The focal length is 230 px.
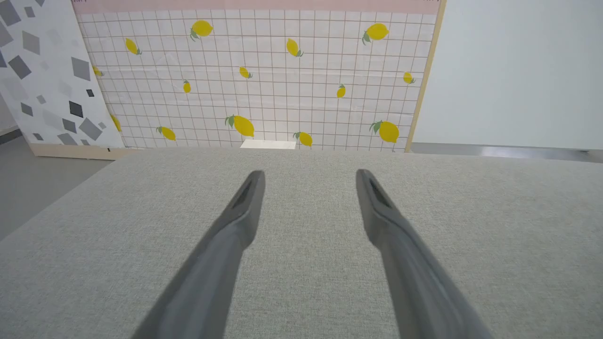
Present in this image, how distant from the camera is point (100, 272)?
0.718 ft

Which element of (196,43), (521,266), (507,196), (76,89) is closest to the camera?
(521,266)

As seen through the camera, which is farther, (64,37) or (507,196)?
(64,37)

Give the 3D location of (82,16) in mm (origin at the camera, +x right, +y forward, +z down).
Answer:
(-789, 792, -531)

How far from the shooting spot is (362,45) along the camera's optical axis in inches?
31.11

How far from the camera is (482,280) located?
20.5cm

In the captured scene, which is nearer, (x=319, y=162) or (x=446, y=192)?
(x=446, y=192)

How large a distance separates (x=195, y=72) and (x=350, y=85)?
0.593 m

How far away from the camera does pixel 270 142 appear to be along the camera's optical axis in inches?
38.36

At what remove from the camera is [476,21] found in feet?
2.907

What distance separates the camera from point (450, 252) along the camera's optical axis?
9.12 inches

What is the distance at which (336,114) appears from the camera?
920 millimetres

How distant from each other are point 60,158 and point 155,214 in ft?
4.657

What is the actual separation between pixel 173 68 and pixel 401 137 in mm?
944

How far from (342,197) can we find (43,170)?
1.541 m

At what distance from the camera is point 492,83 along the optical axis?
3.242 feet

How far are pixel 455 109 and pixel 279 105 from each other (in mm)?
819

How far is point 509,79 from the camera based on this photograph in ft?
3.205

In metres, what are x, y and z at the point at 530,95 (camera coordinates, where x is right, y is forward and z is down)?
(1.063, 1.002, -0.302)

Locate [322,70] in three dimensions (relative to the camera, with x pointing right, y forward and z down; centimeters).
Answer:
(8.7, 84.0, -33.3)

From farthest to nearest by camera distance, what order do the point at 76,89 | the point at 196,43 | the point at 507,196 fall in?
the point at 76,89 > the point at 196,43 > the point at 507,196

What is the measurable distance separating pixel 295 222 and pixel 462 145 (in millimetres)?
1216

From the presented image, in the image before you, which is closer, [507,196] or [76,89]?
[507,196]
